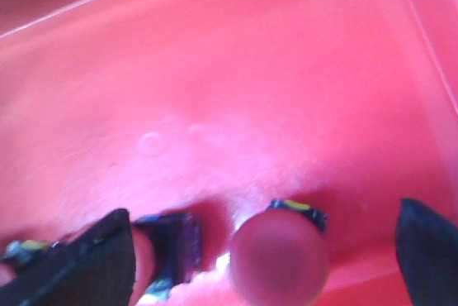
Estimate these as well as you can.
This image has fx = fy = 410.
1. move needed by the fingertips to reach the red plastic tray at pixel x=338, y=74, gripper frame
Use mm.
Right by 40 mm / up by 16 mm / forward by 130 mm
